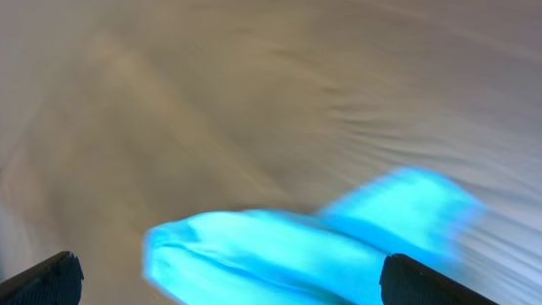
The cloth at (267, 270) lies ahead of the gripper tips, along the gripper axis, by 15.9 cm.
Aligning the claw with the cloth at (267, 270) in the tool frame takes 3.4 cm to the right and 15.8 cm down.
